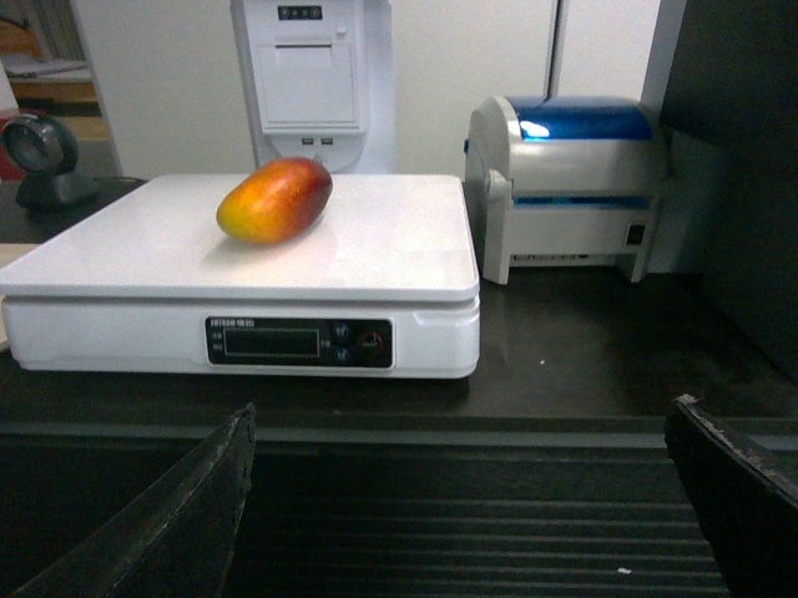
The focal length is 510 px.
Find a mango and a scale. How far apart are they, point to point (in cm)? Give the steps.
Mango: pixel (283, 196), depth ≈ 38.3 cm
Scale: pixel (97, 298), depth ≈ 35.8 cm
Offset in the image plane ≈ 14.8 cm
Depth offset = 38.3 − 35.8 = 2.5 cm
Straight-line distance = √(offset in the image plane² + depth offset²) = √(14.8² + 2.5²) = 15.0 cm
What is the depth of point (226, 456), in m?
0.085
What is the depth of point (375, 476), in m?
0.389
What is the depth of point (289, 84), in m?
0.574
